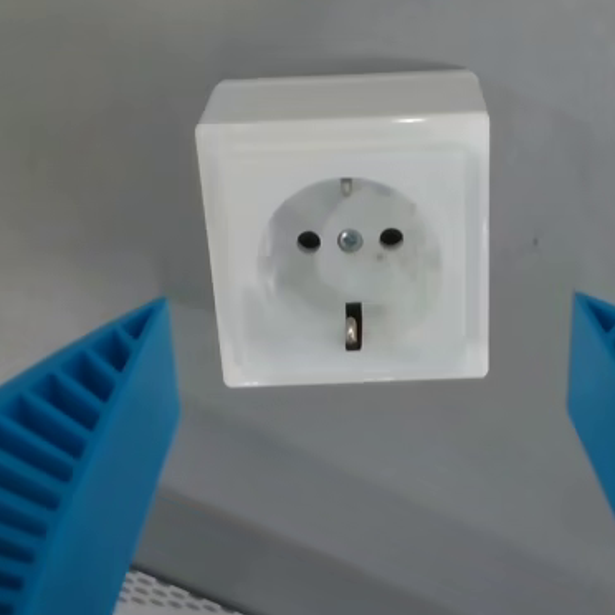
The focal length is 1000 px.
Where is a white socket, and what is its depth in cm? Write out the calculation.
Pixel: (348, 181)
Endpoints: (340, 77), (352, 381)
Size in the image = √((352 − 340)² + (381 − 77)²) = 304 px
Actual size ≈ 7.3 cm
Depth = focal length × actual size / size in the image = 1000 × 7.3 / 304 = 24.0 cm
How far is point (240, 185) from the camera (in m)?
0.210
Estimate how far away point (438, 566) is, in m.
0.307
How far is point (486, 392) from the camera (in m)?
0.282
